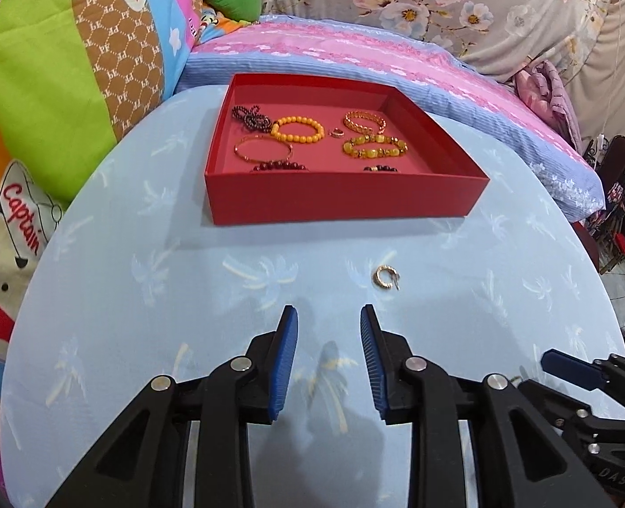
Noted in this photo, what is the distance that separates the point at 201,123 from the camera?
0.297m

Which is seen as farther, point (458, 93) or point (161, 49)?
point (458, 93)

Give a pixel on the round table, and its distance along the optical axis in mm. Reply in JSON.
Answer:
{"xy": [150, 286], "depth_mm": 162}

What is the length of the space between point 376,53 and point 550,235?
658mm

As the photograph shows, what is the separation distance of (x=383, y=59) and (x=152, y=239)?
2.215 feet

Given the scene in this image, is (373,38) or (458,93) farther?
(373,38)

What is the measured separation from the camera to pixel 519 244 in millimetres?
239

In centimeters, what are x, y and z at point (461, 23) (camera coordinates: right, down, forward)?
(66.0, -103.5, 75.6)

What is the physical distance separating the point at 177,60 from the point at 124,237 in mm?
385

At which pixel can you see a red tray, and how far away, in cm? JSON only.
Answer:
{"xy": [345, 199], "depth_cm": 19.9}

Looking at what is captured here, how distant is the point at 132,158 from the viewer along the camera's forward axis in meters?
0.240

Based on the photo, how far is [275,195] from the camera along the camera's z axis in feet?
0.609

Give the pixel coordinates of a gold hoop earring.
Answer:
(386, 276)

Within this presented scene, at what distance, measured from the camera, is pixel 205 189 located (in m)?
0.224

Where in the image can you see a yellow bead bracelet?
[297,128]

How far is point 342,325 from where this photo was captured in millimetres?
167

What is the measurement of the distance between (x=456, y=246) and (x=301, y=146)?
0.627 ft

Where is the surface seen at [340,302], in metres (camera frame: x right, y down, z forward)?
(0.018, 0.032, 0.177)

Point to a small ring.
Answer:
[337,133]

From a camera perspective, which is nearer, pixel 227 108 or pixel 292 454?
pixel 292 454

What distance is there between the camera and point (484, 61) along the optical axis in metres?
0.852

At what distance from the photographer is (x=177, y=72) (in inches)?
14.35
